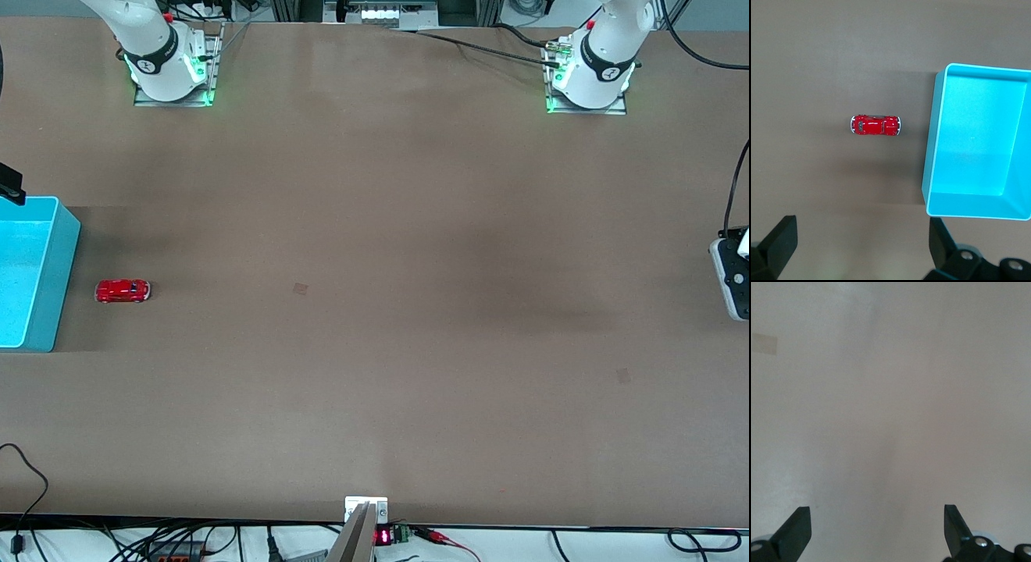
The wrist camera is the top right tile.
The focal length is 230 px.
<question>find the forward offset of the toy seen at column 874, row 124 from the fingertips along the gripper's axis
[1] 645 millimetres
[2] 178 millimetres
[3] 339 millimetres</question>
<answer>[3] 339 millimetres</answer>
